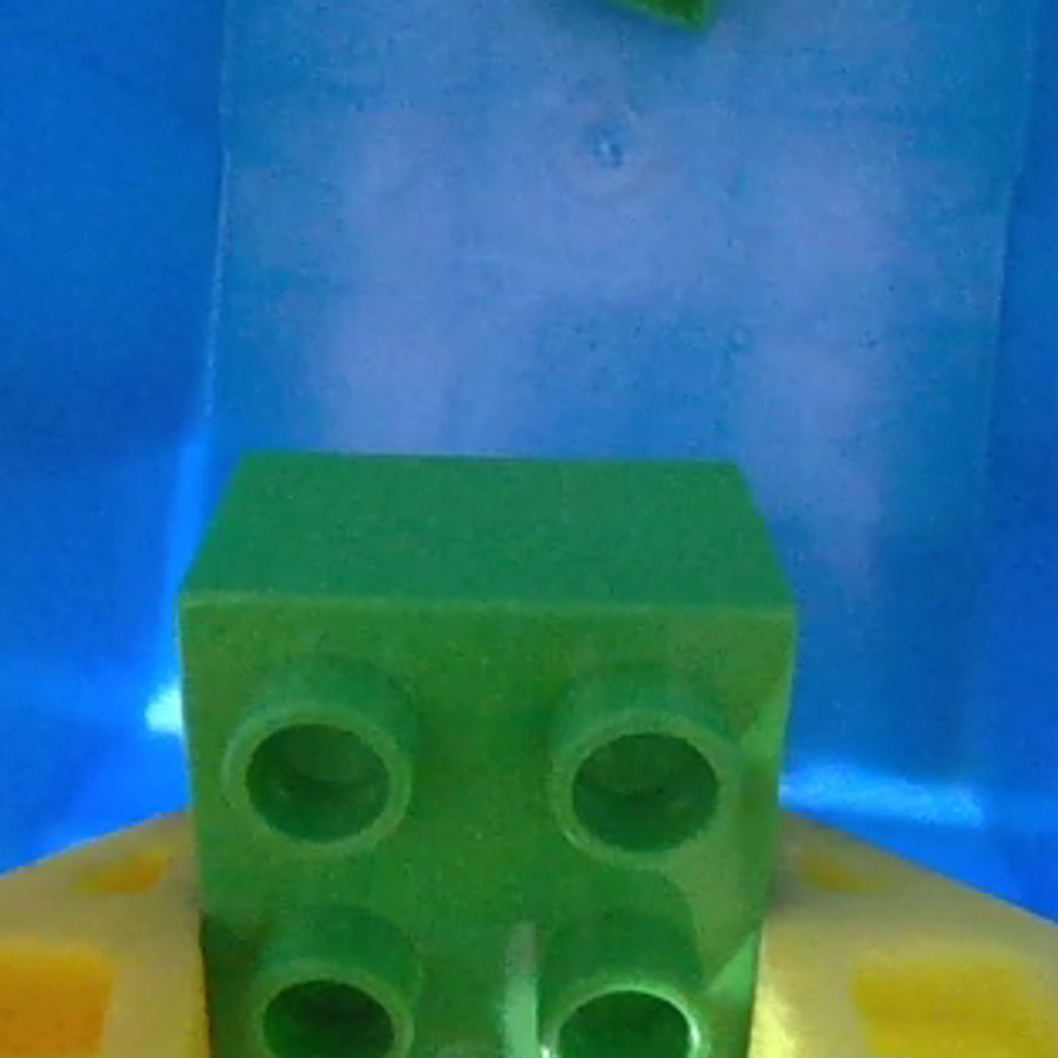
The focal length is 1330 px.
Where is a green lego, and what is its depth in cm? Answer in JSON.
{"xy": [486, 685], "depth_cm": 6.9}
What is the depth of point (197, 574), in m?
0.070
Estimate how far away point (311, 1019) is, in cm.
7.6
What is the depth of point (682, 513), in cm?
7.6
